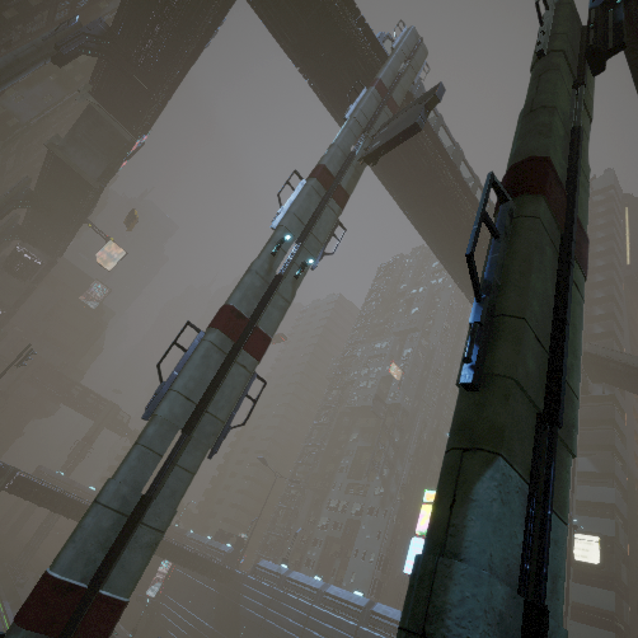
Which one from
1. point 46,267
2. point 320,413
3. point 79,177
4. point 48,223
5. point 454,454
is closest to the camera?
point 454,454

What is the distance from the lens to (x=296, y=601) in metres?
38.1

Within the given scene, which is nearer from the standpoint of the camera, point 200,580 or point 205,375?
point 205,375

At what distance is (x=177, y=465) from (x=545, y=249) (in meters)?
11.2

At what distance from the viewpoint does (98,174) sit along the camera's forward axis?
4362cm

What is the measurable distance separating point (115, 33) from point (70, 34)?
11.7 ft

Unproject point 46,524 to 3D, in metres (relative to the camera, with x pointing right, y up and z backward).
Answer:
(-43.78, -33.25, -64.13)

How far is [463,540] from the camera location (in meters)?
3.58

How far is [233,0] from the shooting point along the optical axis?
96.1 ft

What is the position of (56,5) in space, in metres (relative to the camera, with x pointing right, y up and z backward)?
(-23.77, 28.21, -39.79)

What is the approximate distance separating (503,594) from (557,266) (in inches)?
187

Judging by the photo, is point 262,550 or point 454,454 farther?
point 262,550

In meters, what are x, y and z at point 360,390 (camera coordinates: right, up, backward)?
(7.58, -13.28, -72.67)

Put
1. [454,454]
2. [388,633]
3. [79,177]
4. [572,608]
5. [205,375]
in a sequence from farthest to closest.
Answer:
[79,177] → [572,608] → [388,633] → [205,375] → [454,454]

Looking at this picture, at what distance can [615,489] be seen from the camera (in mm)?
36722

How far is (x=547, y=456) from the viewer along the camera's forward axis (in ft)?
14.9

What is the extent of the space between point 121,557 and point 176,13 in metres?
33.8

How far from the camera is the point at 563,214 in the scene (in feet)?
22.6

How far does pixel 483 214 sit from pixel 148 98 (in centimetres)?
3974

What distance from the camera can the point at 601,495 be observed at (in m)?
36.9

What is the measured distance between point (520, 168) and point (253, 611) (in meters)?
48.9

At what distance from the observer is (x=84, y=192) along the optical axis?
150 ft

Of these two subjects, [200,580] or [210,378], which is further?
[200,580]
